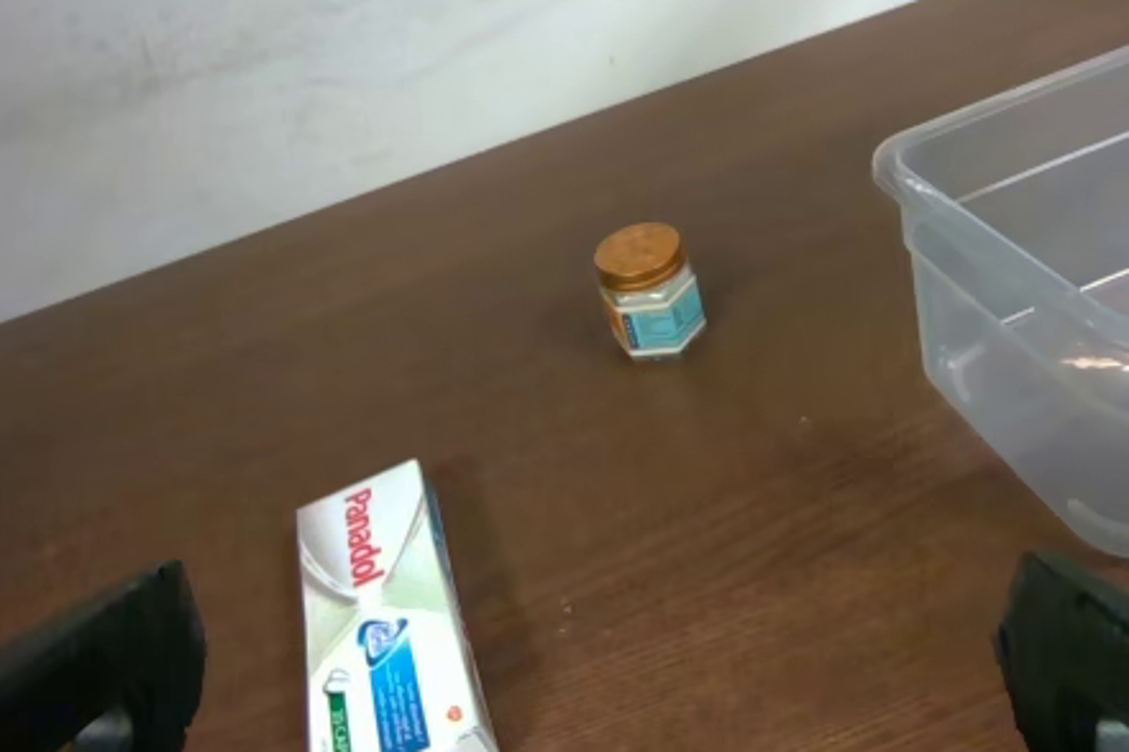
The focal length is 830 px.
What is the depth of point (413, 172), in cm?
62.0
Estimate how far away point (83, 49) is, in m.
0.527
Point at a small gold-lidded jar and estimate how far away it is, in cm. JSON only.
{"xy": [643, 269], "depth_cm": 36.0}
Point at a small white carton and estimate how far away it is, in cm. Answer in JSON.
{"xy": [392, 689], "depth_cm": 24.8}
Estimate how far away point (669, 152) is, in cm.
54.1
